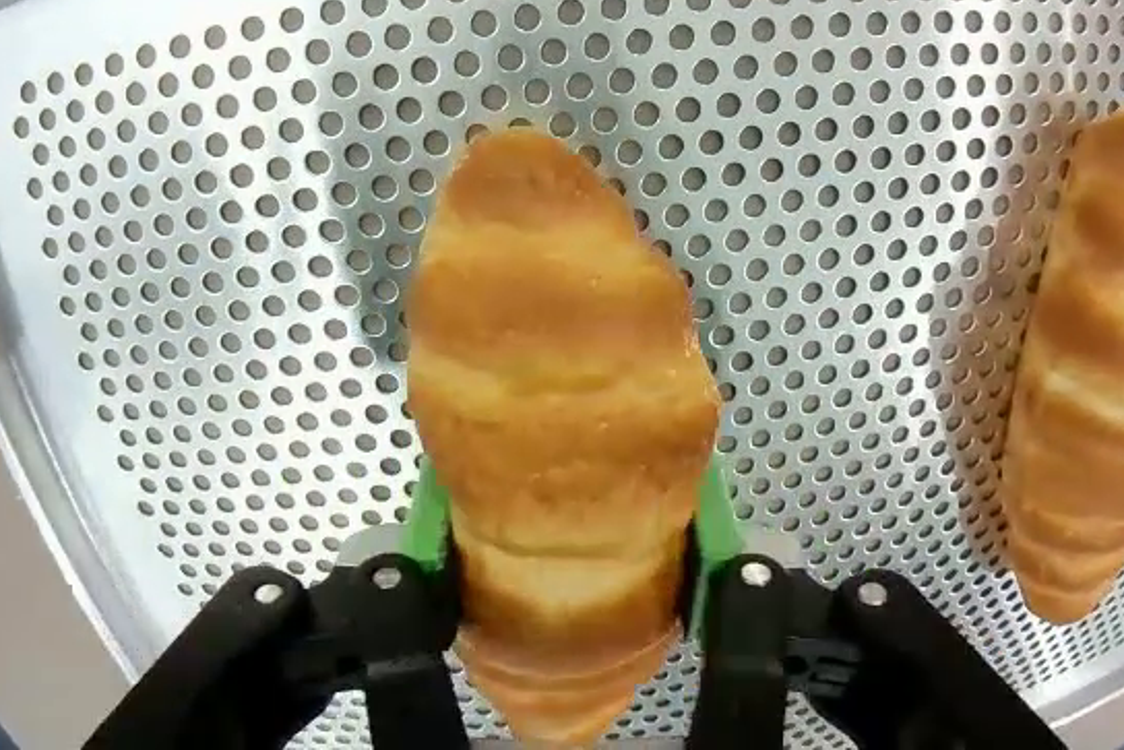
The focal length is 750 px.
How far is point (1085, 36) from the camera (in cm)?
13.9
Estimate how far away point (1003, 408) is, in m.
0.171
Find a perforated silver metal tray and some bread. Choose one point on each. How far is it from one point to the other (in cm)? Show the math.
Perforated silver metal tray: pixel (831, 38), depth ≈ 13.7 cm
Bread: pixel (560, 389), depth ≈ 10.5 cm
Offset in the image plane ≈ 8.2 cm
Depth offset = 13.7 - 10.5 = 3.2 cm
Distance = sqrt(offset in the image plane^2 + depth offset^2) = sqrt(8.2^2 + 3.2^2) = 8.8 cm
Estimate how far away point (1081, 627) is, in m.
0.210
